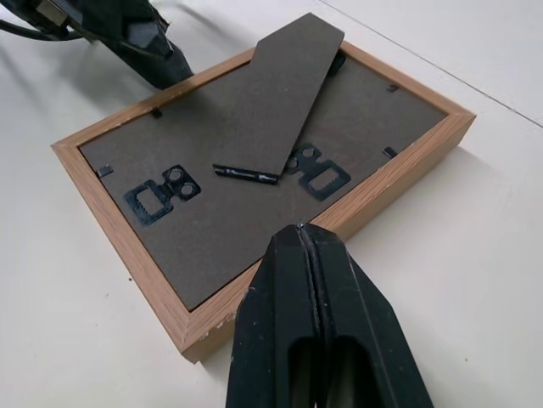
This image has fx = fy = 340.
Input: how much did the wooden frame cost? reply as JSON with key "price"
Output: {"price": "can't tell from the photo"}
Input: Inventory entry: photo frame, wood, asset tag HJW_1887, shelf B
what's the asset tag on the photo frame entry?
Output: The asset tag is HJW_1887.
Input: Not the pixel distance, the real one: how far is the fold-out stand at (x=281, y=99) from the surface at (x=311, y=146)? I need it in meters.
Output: 0.029
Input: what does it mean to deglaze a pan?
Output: Loosening browned bits with liquid
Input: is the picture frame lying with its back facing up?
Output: Yes, the back of the frame is facing up.
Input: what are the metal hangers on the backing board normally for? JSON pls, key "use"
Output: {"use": "hanging the frame on a wall"}
